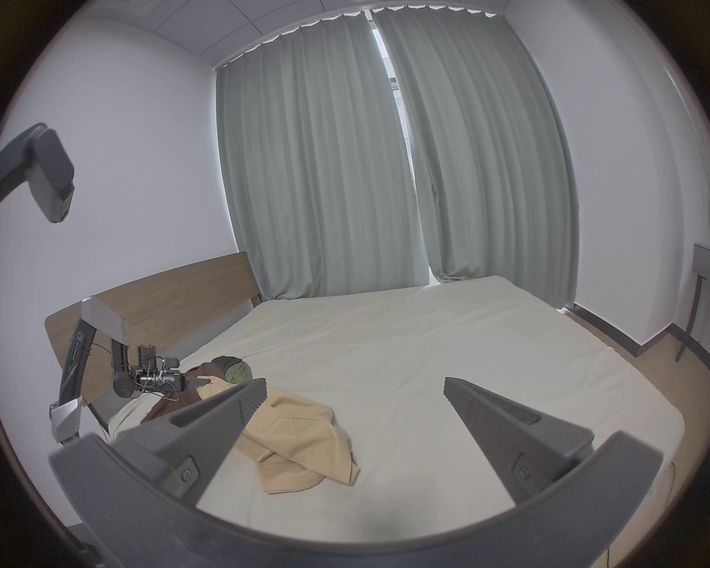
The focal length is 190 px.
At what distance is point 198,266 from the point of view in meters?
1.04

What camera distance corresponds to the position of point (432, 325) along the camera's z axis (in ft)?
2.64

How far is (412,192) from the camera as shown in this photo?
1.19 metres

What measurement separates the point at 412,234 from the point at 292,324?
97.5 centimetres

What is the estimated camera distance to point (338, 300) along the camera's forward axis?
1.37 metres

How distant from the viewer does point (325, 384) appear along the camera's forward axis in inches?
22.75

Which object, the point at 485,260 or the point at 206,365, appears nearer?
the point at 206,365

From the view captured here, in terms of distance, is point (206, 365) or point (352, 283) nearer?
point (206, 365)

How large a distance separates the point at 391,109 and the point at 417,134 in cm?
27.1

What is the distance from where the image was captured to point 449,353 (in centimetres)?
60.2

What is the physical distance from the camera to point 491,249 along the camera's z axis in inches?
47.84

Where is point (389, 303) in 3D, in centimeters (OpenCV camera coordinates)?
(21.3, 11.7, 115.1)

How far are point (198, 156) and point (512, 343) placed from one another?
2.26 metres

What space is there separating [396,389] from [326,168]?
1387 mm

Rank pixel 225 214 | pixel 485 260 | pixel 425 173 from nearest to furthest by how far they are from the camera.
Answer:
pixel 425 173 < pixel 485 260 < pixel 225 214

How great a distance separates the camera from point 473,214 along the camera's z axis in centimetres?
113.2

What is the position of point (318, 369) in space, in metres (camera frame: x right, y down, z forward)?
(-0.129, 0.310, 0.655)

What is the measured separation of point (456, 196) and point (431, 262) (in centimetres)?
48.9

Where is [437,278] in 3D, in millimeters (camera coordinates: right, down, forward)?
(610, -43, 1331)

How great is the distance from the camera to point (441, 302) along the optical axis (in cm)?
101.3

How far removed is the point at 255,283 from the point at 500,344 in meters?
1.73

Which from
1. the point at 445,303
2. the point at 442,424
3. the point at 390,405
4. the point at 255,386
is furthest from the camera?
the point at 445,303
